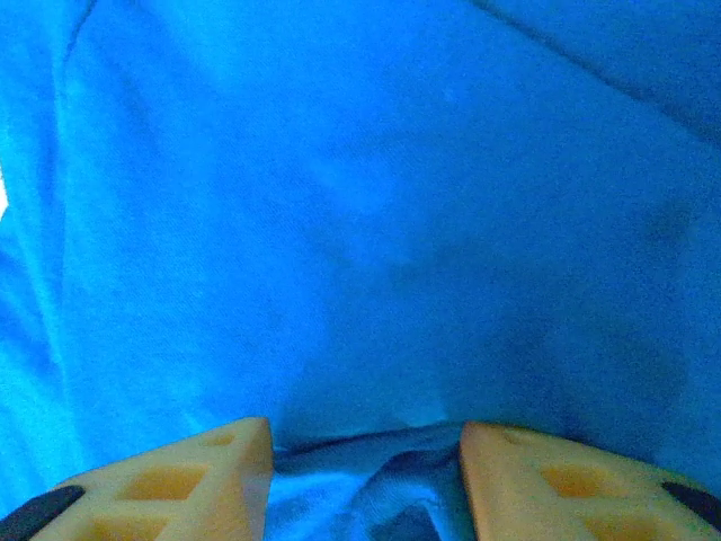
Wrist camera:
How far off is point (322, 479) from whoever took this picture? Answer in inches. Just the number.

3.6

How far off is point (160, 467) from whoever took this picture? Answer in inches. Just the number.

2.8

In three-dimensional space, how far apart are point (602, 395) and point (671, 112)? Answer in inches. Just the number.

2.0

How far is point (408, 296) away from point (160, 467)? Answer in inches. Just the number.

2.1

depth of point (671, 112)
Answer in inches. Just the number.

2.8

